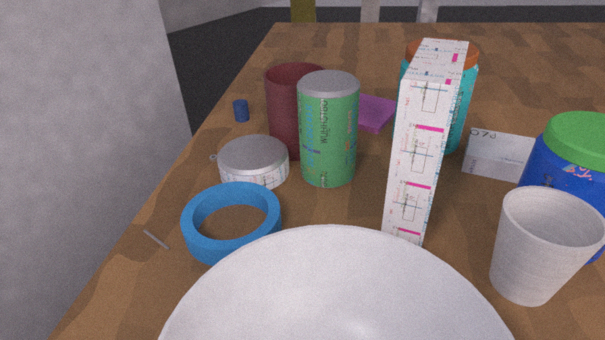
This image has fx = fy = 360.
1. Which one is more distant from the lens: pixel (x=301, y=86) or the box at pixel (x=421, y=135)?
pixel (x=301, y=86)
2. Which one is more distant from the lens: the can at pixel (x=254, y=160) or the cup at pixel (x=535, y=259)?
can
3. Which one is more distant from the lens: the cap at pixel (x=241, y=110) or pixel (x=508, y=45)?
pixel (x=508, y=45)
4. Which one is more distant from the lens: pixel (x=64, y=171) or pixel (x=405, y=226)?
pixel (x=64, y=171)
5. Which one is more distant from the lens: pixel (x=143, y=106) or pixel (x=350, y=274)?
pixel (x=143, y=106)
6. Distance of the cup at pixel (x=535, y=259) relative to the cap at pixel (x=241, y=110)? [m]
0.418
7. How far does pixel (x=199, y=117) lie from the point of view of this shot? [m]
2.261
8. Any idea how far the box at pixel (x=421, y=135) is from the can at pixel (x=254, y=160)? [m]
0.211
